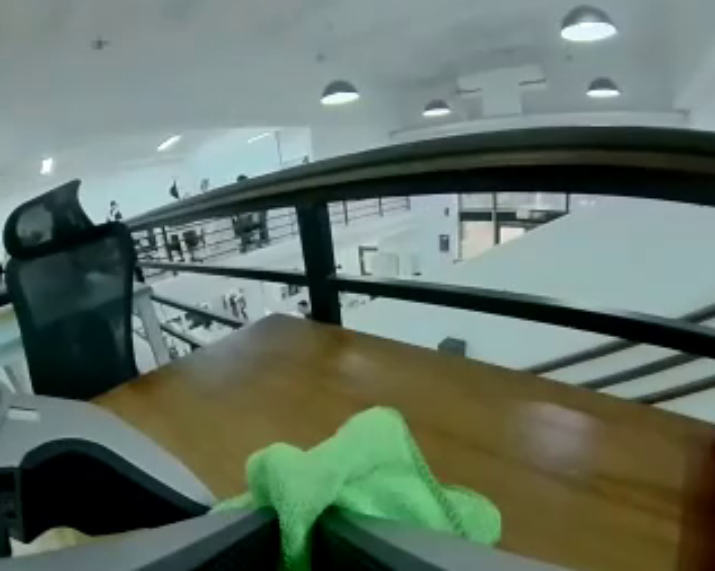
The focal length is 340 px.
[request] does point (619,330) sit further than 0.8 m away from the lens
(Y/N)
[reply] N
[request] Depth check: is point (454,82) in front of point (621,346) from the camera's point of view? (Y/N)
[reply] N
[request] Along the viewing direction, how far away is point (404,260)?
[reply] 6.62 m
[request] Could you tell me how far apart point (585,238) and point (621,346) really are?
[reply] 0.60 m
